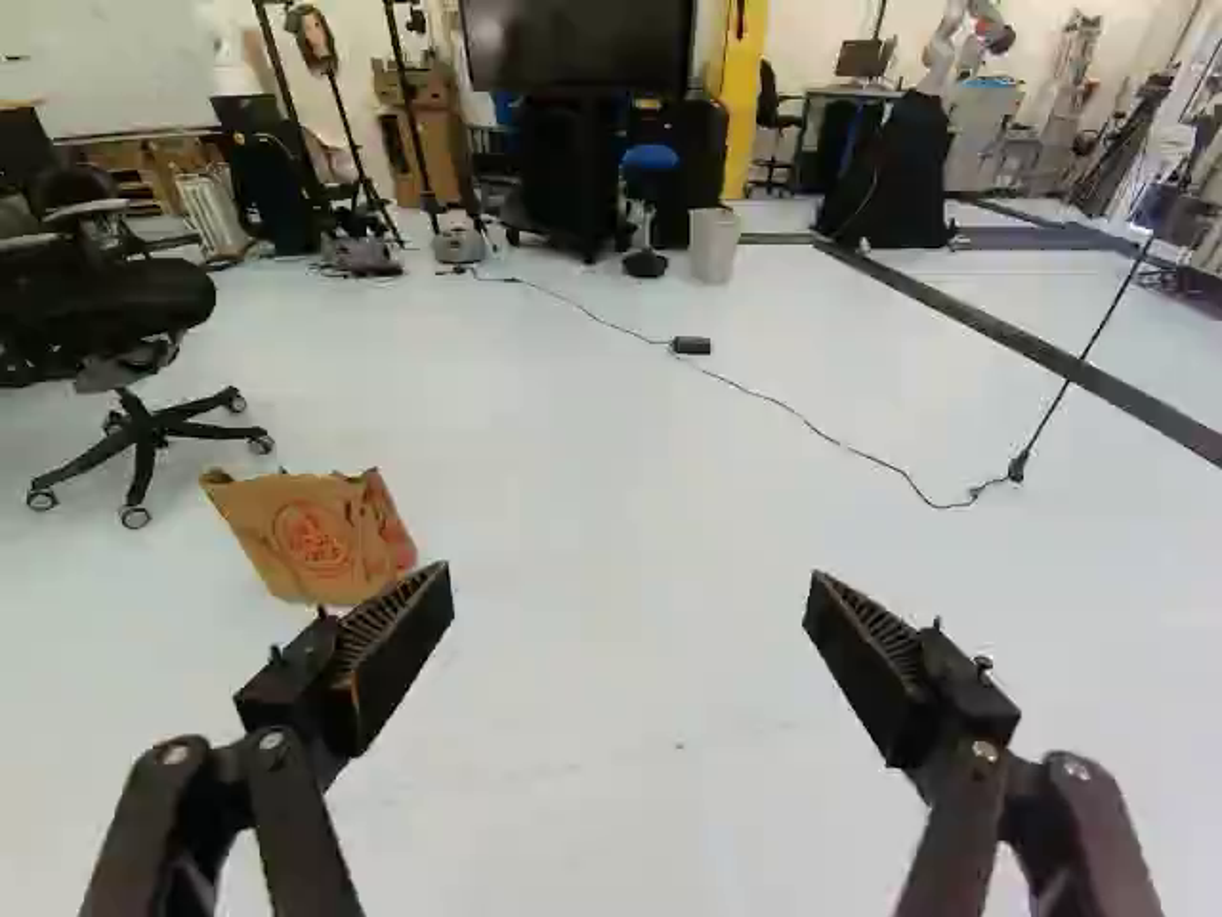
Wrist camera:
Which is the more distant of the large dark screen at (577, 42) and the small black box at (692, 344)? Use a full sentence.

Checking the large dark screen at (577, 42) against the small black box at (692, 344), the farther from the camera turns out to be the large dark screen.

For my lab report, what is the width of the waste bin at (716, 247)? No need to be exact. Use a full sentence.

Side to side, the width of the waste bin at (716, 247) is about 0.3 m.

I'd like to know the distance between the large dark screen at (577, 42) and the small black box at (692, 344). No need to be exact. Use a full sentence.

The estimated distance from the small black box at (692, 344) to the large dark screen at (577, 42) is 1.9 m.

